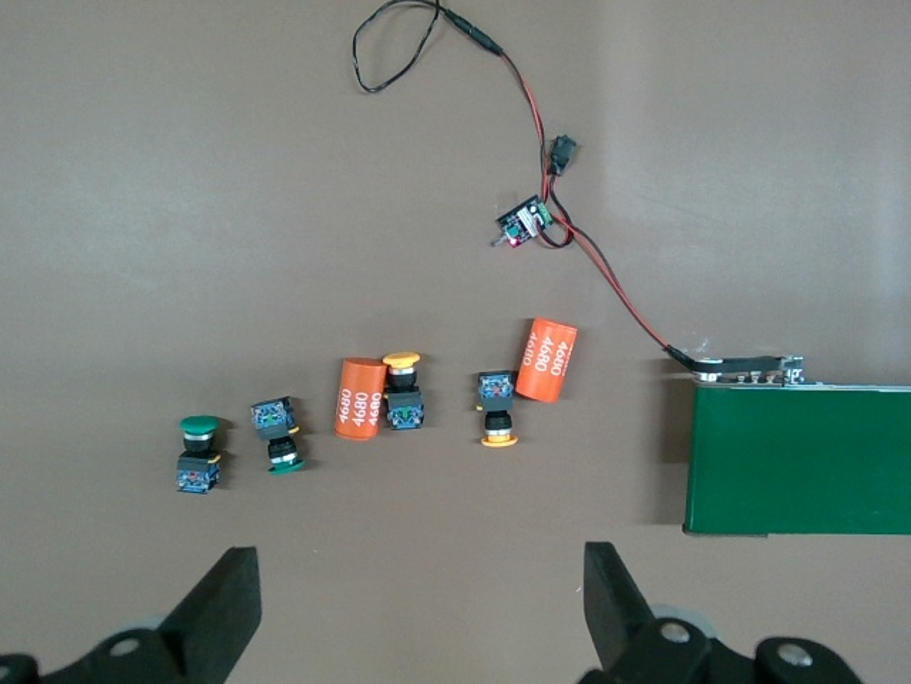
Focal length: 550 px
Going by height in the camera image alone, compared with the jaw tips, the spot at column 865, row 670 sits lower.
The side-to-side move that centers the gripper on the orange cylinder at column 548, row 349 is 10 centimetres to the right.
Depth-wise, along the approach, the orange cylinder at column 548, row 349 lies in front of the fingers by 39 centimetres.
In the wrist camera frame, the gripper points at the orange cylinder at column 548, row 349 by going up.
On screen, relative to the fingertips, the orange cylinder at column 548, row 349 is higher.
